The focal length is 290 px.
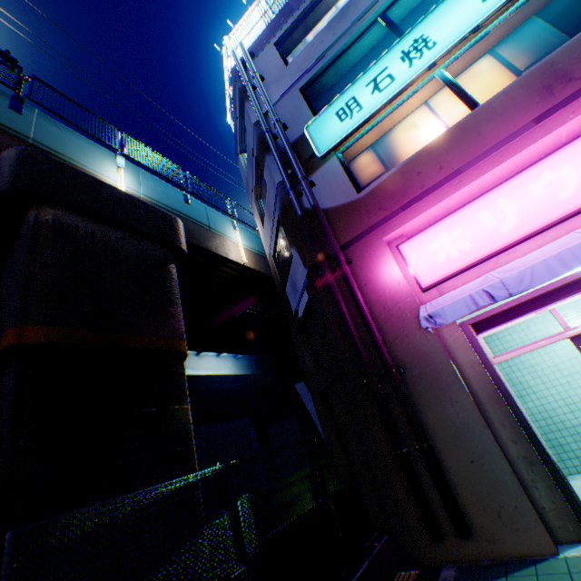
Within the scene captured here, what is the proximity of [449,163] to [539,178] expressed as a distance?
148 cm

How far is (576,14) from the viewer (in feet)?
18.5

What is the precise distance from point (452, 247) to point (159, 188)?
9583 mm

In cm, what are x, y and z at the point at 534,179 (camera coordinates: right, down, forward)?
(415, -189, 495)

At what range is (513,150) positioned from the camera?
5.16m

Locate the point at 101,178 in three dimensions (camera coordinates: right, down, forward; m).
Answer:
(-5.54, -3.28, 8.50)

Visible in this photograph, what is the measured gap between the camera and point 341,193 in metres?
7.11

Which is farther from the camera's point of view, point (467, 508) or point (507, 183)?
point (507, 183)

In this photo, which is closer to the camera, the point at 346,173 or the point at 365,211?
the point at 365,211

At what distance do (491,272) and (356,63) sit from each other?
7.62 meters

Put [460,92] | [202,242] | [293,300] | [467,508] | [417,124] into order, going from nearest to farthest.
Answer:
[467,508] < [460,92] < [417,124] < [293,300] < [202,242]

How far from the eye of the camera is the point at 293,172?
27.0ft

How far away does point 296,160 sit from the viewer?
25.6ft

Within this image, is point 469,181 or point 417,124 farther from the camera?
point 417,124

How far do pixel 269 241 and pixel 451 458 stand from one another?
8461mm

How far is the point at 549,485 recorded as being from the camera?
13.7 ft

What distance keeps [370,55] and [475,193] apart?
5720 mm

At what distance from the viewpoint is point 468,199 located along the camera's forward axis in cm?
588

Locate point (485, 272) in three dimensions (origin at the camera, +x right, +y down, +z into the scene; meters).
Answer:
(3.65, -0.33, 5.45)

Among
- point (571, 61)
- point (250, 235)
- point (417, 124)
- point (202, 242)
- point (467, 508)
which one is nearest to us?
point (467, 508)

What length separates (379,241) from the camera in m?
6.25

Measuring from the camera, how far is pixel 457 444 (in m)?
4.68

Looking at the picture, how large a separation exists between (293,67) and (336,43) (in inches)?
59.9
